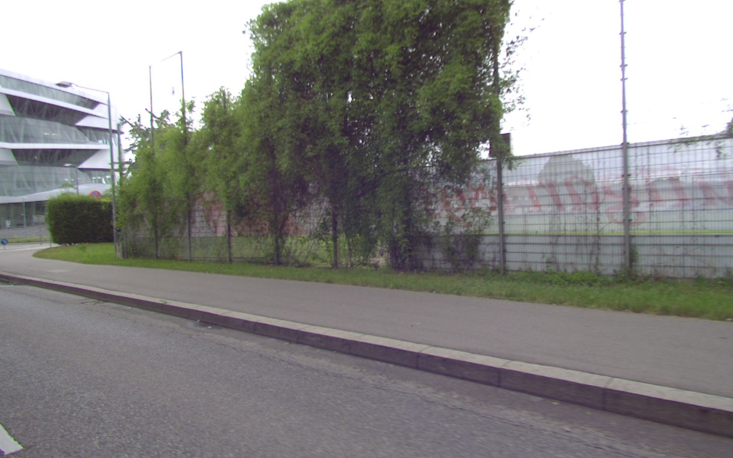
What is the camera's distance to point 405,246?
463 inches

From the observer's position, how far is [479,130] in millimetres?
10151

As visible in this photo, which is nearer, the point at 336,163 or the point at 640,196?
the point at 640,196

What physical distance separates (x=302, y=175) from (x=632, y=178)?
836 cm

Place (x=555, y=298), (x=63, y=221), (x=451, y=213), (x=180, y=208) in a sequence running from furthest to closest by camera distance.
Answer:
(x=63, y=221)
(x=180, y=208)
(x=451, y=213)
(x=555, y=298)

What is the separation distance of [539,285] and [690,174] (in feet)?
10.9

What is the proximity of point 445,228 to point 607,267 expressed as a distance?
3669 mm

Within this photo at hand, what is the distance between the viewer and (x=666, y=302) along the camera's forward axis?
21.8ft

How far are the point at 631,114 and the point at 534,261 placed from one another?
11.2 feet

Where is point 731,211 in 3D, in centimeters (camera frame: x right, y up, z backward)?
(633, 30, -816)

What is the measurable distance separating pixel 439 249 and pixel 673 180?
5048mm

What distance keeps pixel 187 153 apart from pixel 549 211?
516 inches

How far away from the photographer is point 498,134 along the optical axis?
10196 millimetres

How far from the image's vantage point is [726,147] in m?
8.20

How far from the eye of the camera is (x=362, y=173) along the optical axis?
1249cm

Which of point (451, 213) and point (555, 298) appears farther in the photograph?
point (451, 213)

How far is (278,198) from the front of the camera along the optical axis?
582 inches

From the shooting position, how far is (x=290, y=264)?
48.4ft

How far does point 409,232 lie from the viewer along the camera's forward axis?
11.4 metres

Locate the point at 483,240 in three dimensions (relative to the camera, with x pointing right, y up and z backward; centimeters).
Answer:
(271, -26, -1094)

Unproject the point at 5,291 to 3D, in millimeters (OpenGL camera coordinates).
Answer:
(-11153, -1858, -14563)

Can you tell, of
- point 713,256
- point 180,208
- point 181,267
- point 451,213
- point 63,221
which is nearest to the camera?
point 713,256
